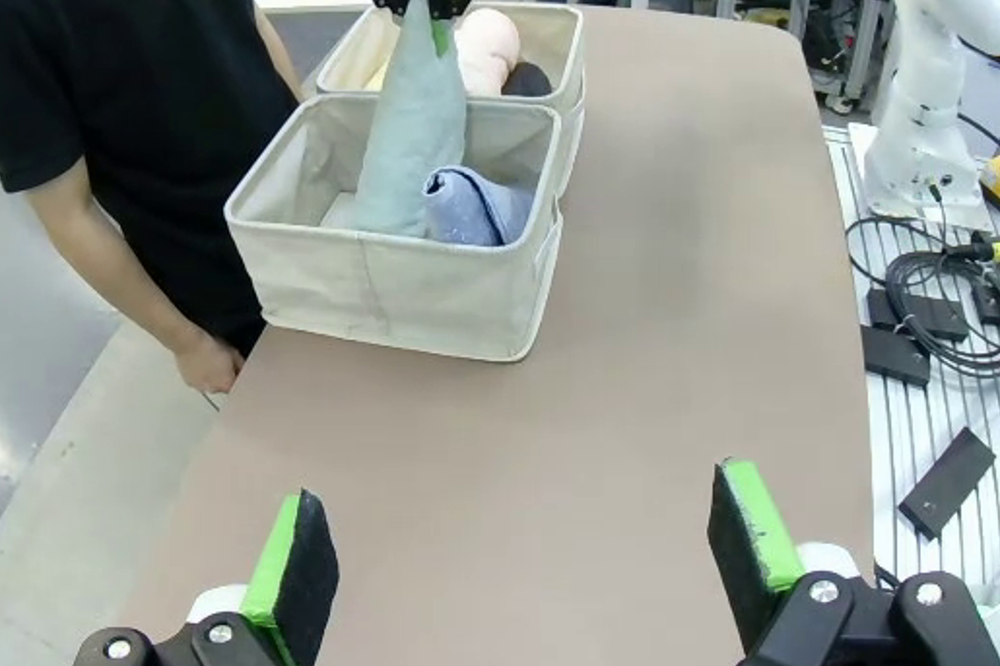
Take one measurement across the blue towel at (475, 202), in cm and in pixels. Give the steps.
Real size ≈ 5.7 cm
Opposite edges: (463, 242), (484, 178)
Size in the image = √((484 - 463)² + (242 - 178)²) = 67 px
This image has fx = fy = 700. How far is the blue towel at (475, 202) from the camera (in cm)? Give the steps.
Depth = focal length · real size / size in the image = 700 · 5.7 / 67 = 59.6 cm
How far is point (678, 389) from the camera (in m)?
0.606
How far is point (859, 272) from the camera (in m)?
0.858
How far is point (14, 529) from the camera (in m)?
1.512
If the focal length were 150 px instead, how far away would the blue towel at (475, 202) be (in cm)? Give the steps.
Depth = focal length · real size / size in the image = 150 · 5.7 / 67 = 12.8 cm
